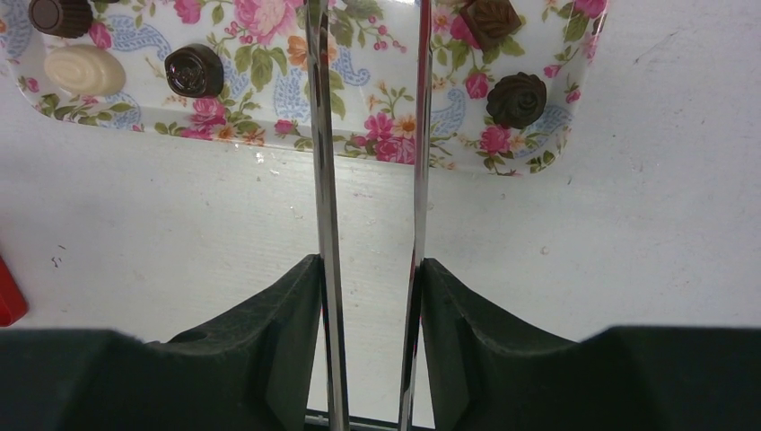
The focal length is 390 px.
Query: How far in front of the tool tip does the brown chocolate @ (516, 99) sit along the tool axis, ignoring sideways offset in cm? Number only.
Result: 9.1
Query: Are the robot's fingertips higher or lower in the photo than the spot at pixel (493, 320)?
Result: higher
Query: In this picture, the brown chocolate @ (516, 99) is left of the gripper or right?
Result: right
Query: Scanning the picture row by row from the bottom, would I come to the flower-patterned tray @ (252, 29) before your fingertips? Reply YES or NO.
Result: NO
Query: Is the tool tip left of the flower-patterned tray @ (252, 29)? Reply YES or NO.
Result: NO
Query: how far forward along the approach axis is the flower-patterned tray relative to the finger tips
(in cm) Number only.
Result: 12.0
